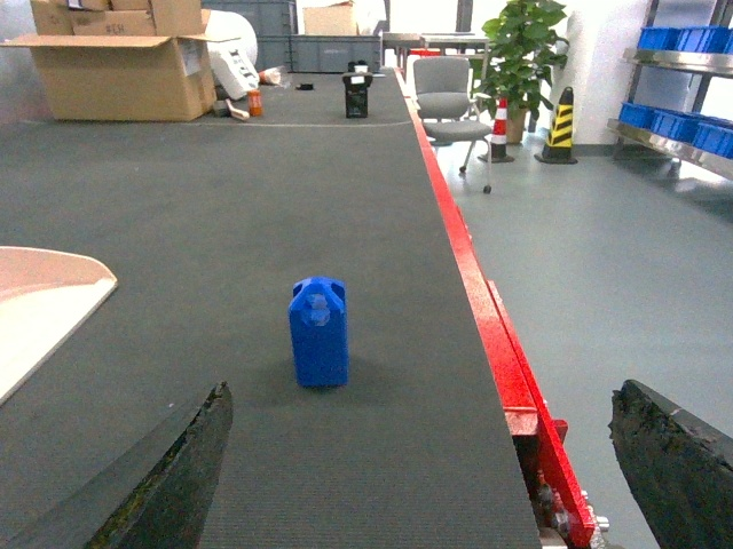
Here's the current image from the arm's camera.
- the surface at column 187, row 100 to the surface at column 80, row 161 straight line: 0.512m
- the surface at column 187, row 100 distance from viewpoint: 1.476m
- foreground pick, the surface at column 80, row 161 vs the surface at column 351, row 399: The surface at column 351, row 399
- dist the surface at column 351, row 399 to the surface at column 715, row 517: 0.337m
